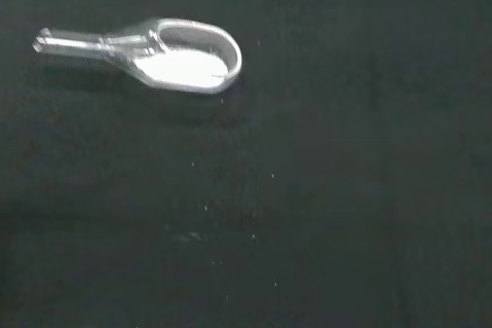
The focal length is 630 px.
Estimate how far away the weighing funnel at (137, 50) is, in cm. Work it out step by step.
Physical span: about 11.1 cm
Edge pixels: (35, 39), (241, 62)
Apparent span = sqrt((241 - 35)^2 + (62 - 39)^2) = 207 px
Depth = focal length * physical span / apparent span = 630 * 11.1 / 207 = 33.8 cm
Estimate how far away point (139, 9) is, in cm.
35.7
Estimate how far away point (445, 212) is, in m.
0.316
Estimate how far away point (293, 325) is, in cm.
27.9
